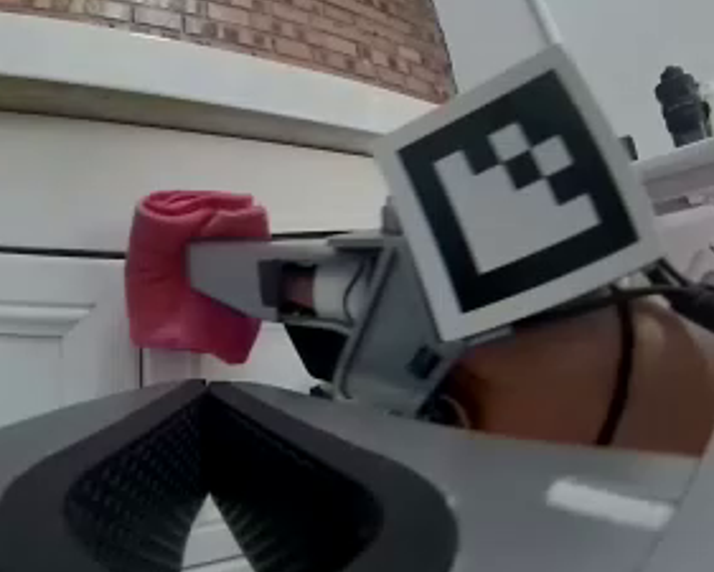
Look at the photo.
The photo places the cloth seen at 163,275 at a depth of 19 centimetres.
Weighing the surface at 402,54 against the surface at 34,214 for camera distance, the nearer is the surface at 34,214.
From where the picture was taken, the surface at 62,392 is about 19 centimetres away.
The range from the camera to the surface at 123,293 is 21 centimetres.
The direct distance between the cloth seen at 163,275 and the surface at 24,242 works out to 10 centimetres.
